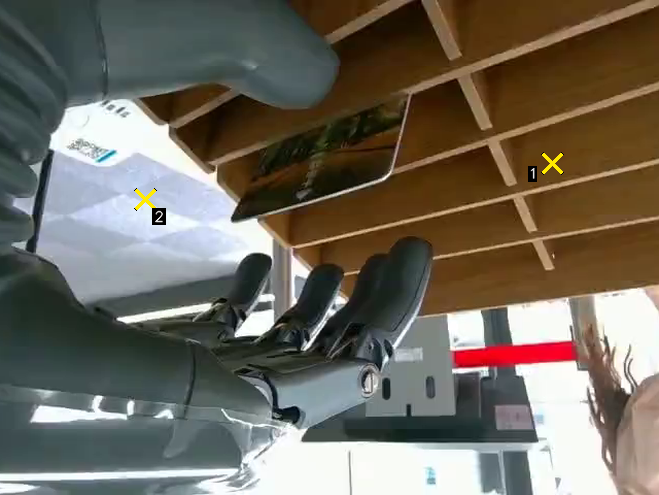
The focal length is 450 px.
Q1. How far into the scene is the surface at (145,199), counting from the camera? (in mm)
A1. It's roughly 2226 mm from the lens.

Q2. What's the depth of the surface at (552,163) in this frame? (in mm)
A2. Roughly 148 mm.

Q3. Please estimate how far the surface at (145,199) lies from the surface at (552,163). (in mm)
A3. It comes to 2312 mm.

